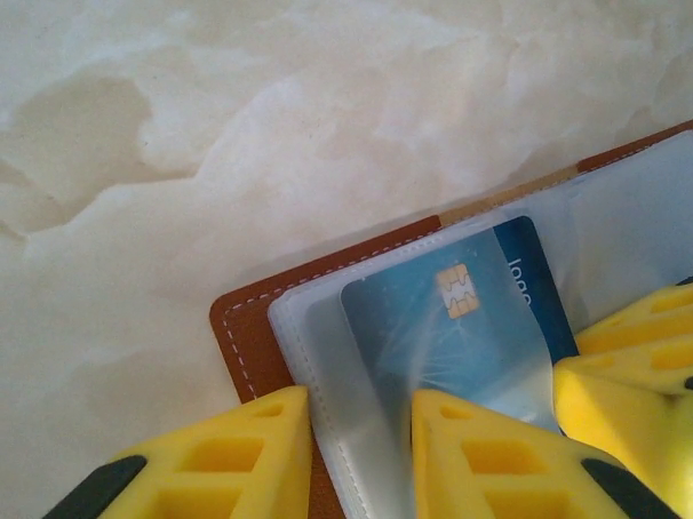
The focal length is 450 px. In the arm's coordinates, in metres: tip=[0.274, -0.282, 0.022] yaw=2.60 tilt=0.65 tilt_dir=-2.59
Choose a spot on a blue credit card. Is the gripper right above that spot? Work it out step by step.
Blue credit card: at (457, 313)
Spot straight below the gripper: (362, 412)
Offset right in the picture ~ 0.021 m
Offset up in the picture ~ 0.021 m
Picture right, in the arm's axes = (cos(yaw), sin(yaw)) = (cos(2.60), sin(2.60)) = (-0.857, 0.516)
Picture up, in the arm's axes = (-sin(yaw), cos(yaw)) = (-0.516, -0.857)
Move = offset right * picture right + offset up * picture up = 0.021 * (-0.857, 0.516) + 0.021 * (-0.516, -0.857) = (-0.029, -0.007) m
Target = tip + move = (0.274, -0.282) + (-0.029, -0.007) = (0.245, -0.289) m
Length of the move = sqrt((-0.029)**2 + (-0.007)**2) = 0.030 m
Lined up (within 0.02 m)? 0.030 >= 0.02, so no
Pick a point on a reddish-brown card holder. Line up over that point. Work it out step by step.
Reddish-brown card holder: at (257, 325)
Spot straight below the gripper: (362, 412)
Offset right in the picture ~ -0.021 m
Offset up in the picture ~ 0.018 m
Picture right, in the arm's axes = (cos(yaw), sin(yaw)) = (cos(2.60), sin(2.60)) = (-0.857, 0.516)
Picture up, in the arm's axes = (-sin(yaw), cos(yaw)) = (-0.516, -0.857)
Move = offset right * picture right + offset up * picture up = -0.021 * (-0.857, 0.516) + 0.018 * (-0.516, -0.857) = (0.009, -0.026) m
Target = tip + move = (0.274, -0.282) + (0.009, -0.026) = (0.283, -0.308) m
Length of the move = sqrt(0.009**2 + (-0.026)**2) = 0.028 m
Lined up already (within 0.02 m)? 0.028 >= 0.02, so no
